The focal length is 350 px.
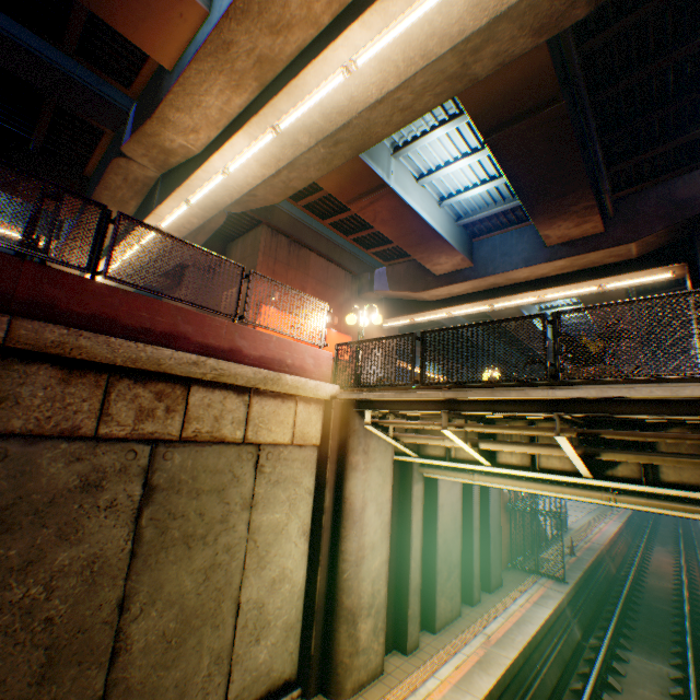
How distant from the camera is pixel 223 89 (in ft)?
27.9

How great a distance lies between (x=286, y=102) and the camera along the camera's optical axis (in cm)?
802

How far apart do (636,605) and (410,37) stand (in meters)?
22.3

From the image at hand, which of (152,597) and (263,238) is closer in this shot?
(152,597)

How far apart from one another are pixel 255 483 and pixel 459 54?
976 centimetres

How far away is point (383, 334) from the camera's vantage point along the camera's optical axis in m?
24.5

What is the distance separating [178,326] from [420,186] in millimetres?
11763

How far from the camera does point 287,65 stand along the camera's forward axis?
782 cm

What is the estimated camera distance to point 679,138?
1147cm

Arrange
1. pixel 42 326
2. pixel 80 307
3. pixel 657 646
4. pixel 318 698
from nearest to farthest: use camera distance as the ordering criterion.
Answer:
pixel 42 326 < pixel 80 307 < pixel 318 698 < pixel 657 646

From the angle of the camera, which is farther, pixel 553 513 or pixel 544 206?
pixel 553 513

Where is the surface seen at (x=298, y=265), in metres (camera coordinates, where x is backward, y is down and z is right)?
(-19.16, -4.64, -2.84)

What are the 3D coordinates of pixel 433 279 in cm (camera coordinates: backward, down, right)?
(-1909, -385, 456)

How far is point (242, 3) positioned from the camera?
22.1 feet

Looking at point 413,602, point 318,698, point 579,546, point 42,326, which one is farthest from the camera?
point 579,546

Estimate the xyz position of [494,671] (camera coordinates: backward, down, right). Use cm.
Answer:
(-825, 757, 342)

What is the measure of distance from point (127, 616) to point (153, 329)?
430cm

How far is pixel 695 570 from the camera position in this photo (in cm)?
2080

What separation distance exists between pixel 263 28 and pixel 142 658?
11.4 m

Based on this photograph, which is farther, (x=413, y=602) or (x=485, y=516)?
(x=485, y=516)

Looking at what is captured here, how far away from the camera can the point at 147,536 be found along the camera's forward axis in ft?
17.7

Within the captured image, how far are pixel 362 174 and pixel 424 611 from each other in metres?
13.8

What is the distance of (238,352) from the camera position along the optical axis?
23.2 ft
